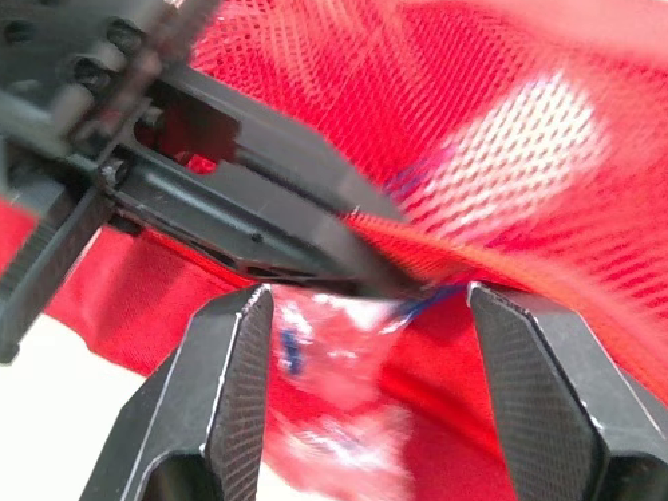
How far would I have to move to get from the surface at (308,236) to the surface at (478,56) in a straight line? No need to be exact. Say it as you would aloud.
Ninety-one millimetres.
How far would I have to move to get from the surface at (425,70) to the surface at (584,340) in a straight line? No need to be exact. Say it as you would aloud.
One hundred twelve millimetres.
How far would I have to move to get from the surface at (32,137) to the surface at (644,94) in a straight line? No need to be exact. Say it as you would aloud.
One hundred forty-seven millimetres.
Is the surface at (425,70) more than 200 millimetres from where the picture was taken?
No.
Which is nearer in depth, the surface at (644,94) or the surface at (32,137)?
The surface at (32,137).
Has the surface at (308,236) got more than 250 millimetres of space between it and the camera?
No.
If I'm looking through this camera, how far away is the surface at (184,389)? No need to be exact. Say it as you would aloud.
Sixty-five millimetres.
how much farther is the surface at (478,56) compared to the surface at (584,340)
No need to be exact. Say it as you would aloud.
Eighty-six millimetres.
